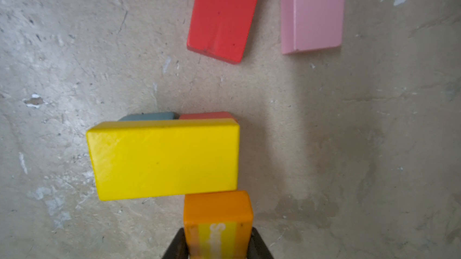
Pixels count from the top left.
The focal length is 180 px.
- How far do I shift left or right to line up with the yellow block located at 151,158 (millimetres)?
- Left: 25 millimetres.
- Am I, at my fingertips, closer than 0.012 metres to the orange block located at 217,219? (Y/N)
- N.
